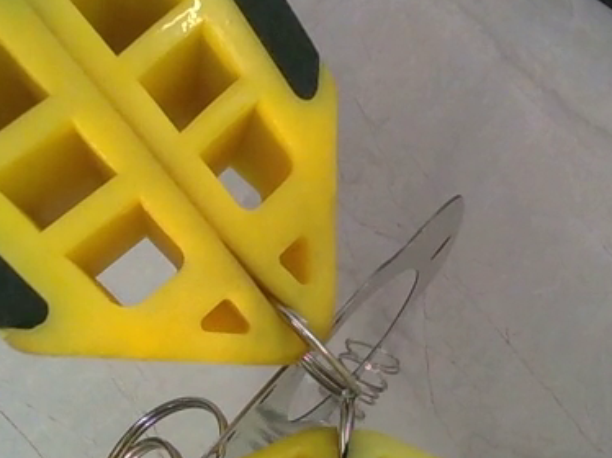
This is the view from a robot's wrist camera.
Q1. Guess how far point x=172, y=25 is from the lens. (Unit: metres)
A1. ~0.077 m

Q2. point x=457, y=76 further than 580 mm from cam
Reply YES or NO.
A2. NO

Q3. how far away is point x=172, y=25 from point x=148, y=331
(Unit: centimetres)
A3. ~3.7 cm

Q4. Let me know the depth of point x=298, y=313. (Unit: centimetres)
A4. ~8.9 cm

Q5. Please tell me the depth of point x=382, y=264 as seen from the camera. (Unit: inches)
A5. ~12.3 in

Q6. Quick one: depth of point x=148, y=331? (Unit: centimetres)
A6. ~8.0 cm

